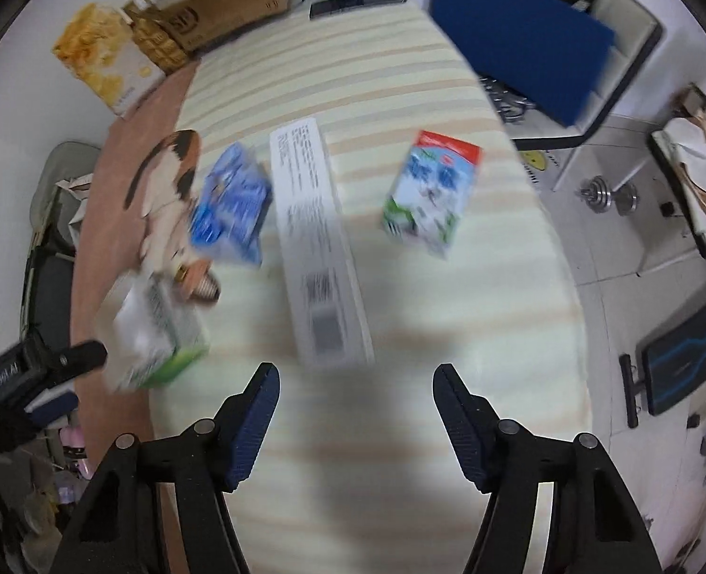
Checking: how far is the surface at (443,92) from the surface at (431,335)? (in metres) Roughly is fine. Format: JSON
Answer:
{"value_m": 0.24}
Please report the distance between the lens and the red-topped milk carton. (in metres) Roughly is fine. Format: JSON
Answer:
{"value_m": 0.20}
